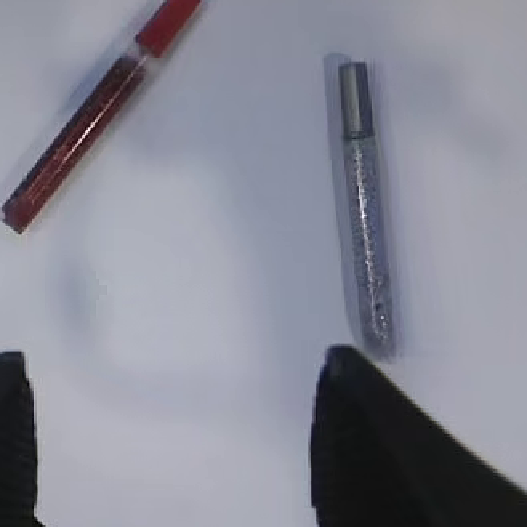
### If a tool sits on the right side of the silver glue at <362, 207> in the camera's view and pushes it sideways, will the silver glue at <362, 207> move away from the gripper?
no

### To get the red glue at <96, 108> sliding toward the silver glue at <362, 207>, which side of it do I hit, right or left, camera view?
left

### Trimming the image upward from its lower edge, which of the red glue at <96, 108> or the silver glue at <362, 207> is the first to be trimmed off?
the silver glue

